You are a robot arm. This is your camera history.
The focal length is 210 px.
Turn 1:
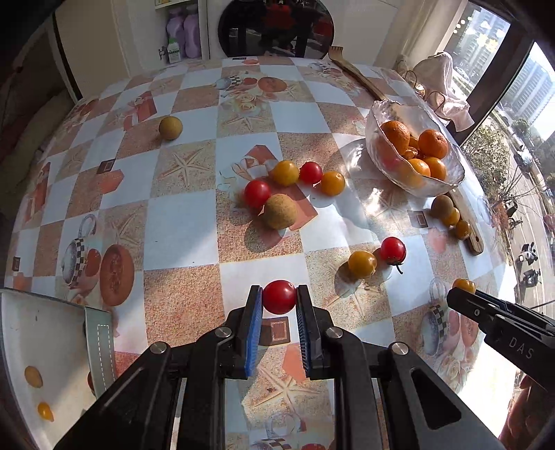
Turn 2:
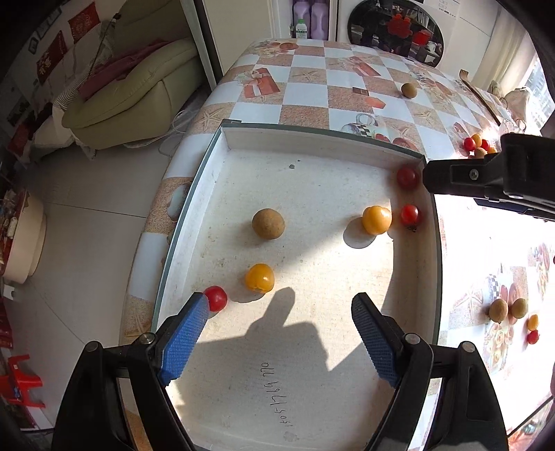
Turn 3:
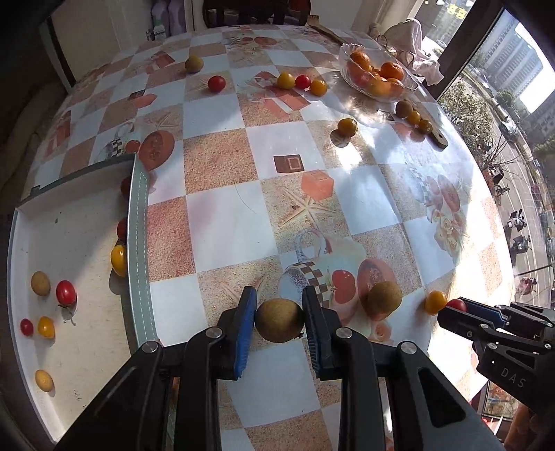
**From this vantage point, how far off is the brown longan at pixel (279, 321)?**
Approx. 4.1 inches.

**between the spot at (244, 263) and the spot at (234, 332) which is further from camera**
The spot at (244, 263).

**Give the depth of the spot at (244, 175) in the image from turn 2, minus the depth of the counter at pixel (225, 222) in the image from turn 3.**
1.7 inches.

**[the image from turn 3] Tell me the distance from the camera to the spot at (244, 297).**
Approx. 4.2 inches.

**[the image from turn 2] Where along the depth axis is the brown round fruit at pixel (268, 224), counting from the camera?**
Approx. 6.3 inches.

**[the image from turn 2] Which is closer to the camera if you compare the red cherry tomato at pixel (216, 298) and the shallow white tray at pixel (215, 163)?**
The red cherry tomato.

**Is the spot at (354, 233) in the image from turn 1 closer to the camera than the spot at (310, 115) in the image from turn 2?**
Yes.

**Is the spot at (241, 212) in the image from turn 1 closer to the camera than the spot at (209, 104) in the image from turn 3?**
Yes.

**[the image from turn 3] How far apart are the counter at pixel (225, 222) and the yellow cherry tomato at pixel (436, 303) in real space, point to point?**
Approx. 7.7 inches.

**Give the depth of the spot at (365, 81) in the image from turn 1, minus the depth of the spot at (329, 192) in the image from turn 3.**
4.0 inches.

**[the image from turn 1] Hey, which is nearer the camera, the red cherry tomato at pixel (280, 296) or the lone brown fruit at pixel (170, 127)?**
The red cherry tomato.

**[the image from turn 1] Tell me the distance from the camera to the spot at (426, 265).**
Approx. 6.6 inches.

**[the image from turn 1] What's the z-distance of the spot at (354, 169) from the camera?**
Approx. 7.9 inches.

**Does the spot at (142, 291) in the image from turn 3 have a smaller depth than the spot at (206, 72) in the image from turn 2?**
Yes.

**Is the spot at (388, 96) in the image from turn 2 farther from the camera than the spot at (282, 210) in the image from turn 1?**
Yes.

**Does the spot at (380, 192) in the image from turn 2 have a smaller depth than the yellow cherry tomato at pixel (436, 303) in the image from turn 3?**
No.

